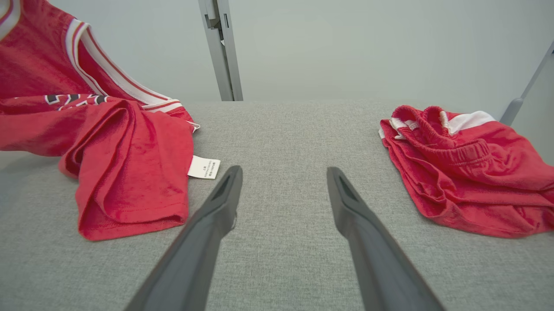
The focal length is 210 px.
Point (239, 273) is 0 in above the work surface.
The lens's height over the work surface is 7 in.
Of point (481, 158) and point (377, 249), point (377, 249) is higher.
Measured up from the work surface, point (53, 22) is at 6 in.
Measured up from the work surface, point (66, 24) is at 6 in.
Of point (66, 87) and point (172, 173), point (172, 173) is lower.
